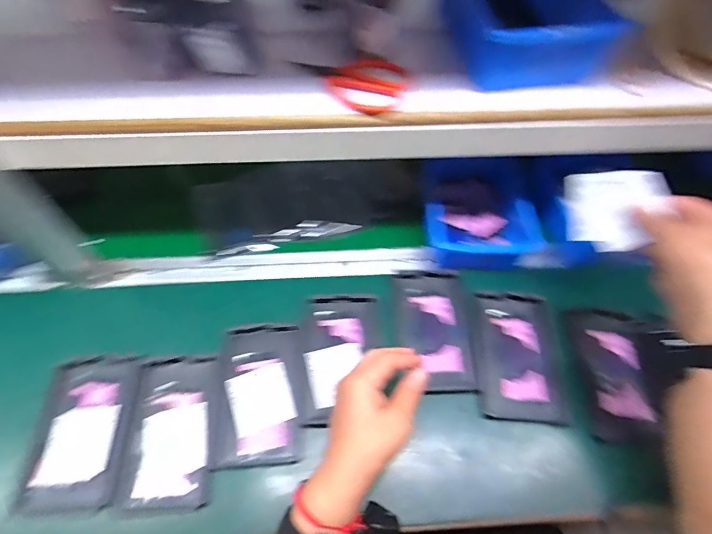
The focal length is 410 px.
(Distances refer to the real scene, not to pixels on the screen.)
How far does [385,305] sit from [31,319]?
1.573 ft

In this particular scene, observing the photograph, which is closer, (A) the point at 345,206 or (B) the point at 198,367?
(B) the point at 198,367

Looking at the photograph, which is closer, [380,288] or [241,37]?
[241,37]

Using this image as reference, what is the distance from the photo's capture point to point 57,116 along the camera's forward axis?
0.399 meters

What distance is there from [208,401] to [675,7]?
66.1 centimetres

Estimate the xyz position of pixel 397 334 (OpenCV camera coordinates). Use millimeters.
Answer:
(52, 86, 515)

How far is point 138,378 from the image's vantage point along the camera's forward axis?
18.58 inches

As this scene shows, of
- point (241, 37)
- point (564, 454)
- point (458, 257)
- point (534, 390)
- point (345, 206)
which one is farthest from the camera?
point (345, 206)

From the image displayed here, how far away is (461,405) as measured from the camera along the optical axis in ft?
1.519

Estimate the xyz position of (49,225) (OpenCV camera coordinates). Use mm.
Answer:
(-350, -47, 466)

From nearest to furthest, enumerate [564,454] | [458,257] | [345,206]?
1. [564,454]
2. [458,257]
3. [345,206]

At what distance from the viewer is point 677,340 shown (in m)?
0.368

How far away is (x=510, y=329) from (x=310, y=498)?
319 millimetres

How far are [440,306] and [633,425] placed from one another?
24.5 centimetres

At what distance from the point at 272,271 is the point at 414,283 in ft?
0.642

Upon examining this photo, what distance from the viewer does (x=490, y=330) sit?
1.690ft

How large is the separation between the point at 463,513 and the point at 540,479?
0.090 m

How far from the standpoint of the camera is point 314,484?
32.8cm

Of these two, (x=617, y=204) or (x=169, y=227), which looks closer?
(x=617, y=204)

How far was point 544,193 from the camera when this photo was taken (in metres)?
0.545

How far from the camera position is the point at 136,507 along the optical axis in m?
0.410

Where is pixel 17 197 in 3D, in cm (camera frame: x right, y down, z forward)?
(-35.7, -7.3, 42.9)

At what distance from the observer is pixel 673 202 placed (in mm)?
418
